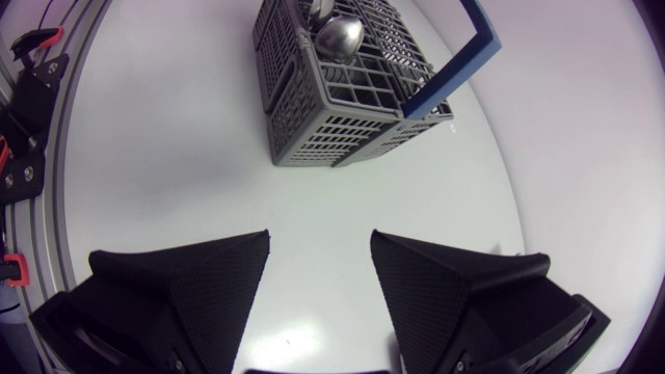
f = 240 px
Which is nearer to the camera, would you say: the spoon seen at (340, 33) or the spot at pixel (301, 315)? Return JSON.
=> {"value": "spoon seen at (340, 33)"}
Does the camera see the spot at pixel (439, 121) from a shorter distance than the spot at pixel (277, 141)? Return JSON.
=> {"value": true}
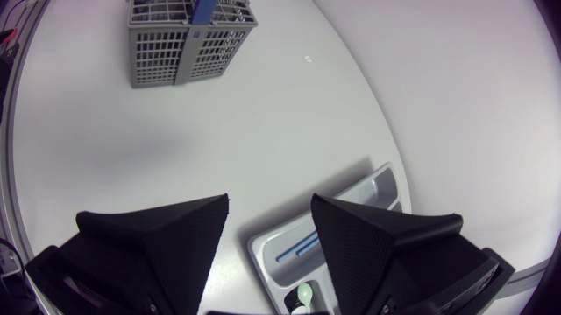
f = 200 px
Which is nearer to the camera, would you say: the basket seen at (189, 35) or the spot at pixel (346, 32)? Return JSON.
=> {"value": "basket seen at (189, 35)"}
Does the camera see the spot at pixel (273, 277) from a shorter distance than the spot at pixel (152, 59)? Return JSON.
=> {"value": false}
